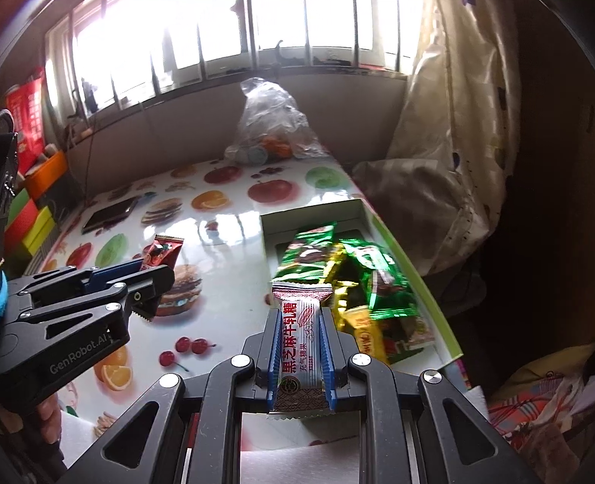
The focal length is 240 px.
Q1. From the camera's point of view, which is nearer: the surface at 472,290 or the surface at 322,194?
A1. the surface at 322,194

Q2. distance from camera to the surface at 166,83, in cm?
A2. ~46.6 cm

Q3. What's the as-the-crow-flies distance from the surface at 451,212 to the surface at 472,290, in cm?
A3. ~27.6 cm

Q4. Estimate the camera's range to the surface at 235,365. [cm]
A4. ~6.9 cm

